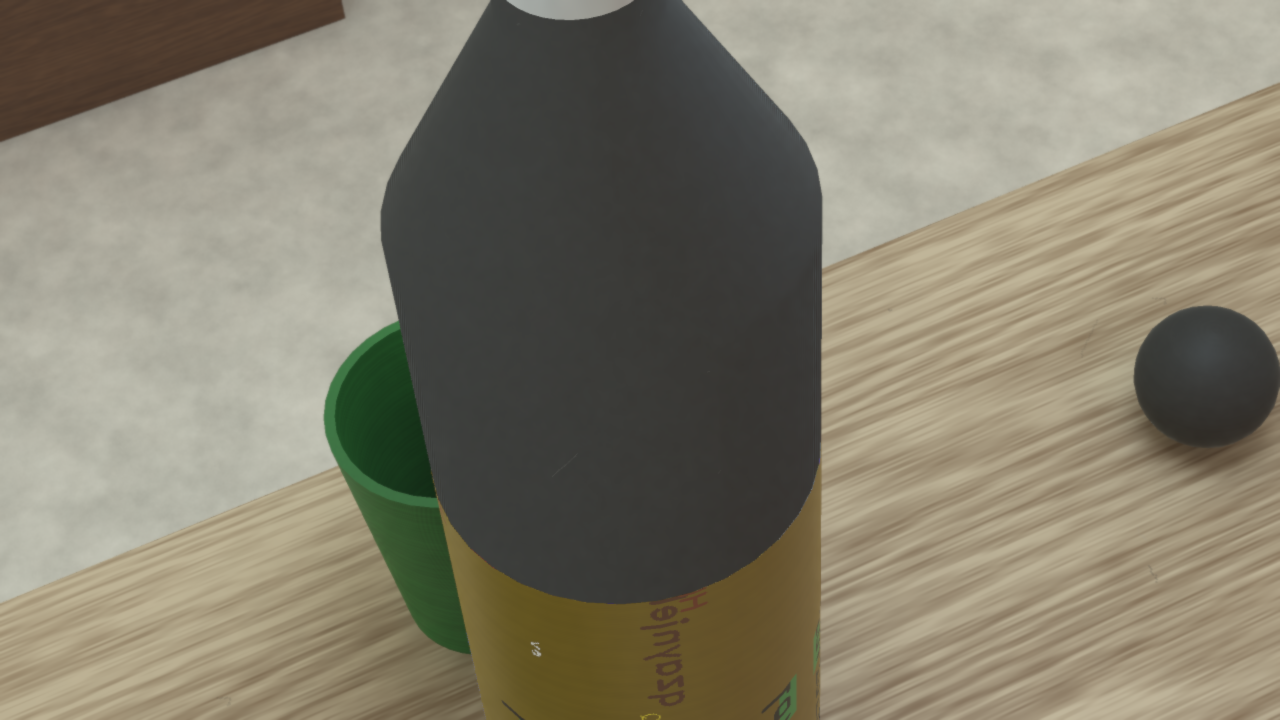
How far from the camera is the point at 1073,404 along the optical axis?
2.308 feet

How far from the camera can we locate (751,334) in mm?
430

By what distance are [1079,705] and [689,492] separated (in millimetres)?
225

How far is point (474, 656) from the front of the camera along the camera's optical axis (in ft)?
1.805

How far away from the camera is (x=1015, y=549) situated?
0.671 metres

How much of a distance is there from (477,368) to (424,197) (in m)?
0.034

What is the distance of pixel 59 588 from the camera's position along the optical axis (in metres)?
0.682

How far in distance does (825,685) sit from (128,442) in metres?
1.341

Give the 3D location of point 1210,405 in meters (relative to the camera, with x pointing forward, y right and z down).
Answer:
(0.661, 0.166, 0.013)

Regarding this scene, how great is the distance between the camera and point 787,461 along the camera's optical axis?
474mm

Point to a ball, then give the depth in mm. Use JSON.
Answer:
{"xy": [1207, 376], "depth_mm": 659}

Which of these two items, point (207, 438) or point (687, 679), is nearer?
point (687, 679)

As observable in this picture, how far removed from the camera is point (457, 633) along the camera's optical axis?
64.8cm

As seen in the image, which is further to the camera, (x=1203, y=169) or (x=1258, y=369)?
(x=1203, y=169)

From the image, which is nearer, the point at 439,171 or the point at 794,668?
the point at 439,171

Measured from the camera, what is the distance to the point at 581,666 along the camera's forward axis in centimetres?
50.5

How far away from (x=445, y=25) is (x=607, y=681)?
5.732ft

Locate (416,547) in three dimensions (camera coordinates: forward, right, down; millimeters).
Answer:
(606, -60, 50)
